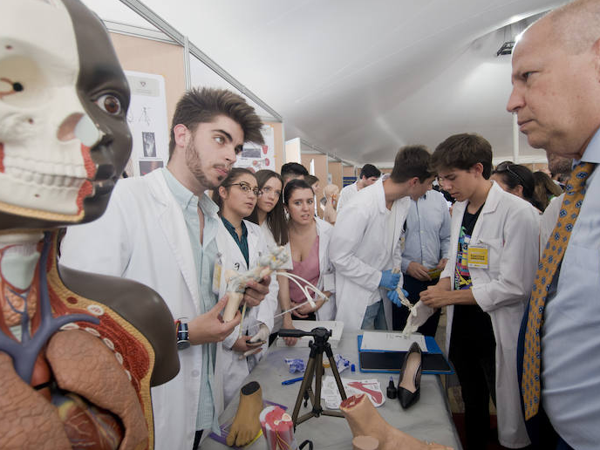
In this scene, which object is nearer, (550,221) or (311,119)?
(550,221)

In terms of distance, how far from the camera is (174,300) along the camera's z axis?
3.53 ft

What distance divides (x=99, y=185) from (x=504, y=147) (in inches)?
629

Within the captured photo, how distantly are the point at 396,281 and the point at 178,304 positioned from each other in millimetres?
1631

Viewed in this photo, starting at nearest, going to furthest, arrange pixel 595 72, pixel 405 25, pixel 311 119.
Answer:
1. pixel 595 72
2. pixel 405 25
3. pixel 311 119

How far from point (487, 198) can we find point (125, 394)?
190cm

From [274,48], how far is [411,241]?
2333 millimetres

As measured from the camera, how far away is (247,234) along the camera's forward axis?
203cm

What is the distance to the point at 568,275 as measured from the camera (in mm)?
899

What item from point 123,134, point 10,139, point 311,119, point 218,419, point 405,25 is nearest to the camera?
point 10,139

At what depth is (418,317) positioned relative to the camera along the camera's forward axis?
74.4 inches

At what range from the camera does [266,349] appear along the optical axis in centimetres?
185

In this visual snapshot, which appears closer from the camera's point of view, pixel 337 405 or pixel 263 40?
pixel 337 405

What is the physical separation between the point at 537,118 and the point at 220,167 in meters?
0.98

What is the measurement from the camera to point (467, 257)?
6.28ft

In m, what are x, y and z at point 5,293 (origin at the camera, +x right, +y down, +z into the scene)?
(-0.38, 0.09, 0.46)

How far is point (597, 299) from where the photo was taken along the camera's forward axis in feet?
2.69

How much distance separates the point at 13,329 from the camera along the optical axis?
46 cm

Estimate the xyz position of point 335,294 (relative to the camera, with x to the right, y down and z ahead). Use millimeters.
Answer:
(259, 503, 2526)

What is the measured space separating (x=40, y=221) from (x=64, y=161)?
0.27 ft

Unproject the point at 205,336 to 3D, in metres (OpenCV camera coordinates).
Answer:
(-0.26, 0.31, 0.98)

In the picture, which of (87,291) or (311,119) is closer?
(87,291)

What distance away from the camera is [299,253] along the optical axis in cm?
250
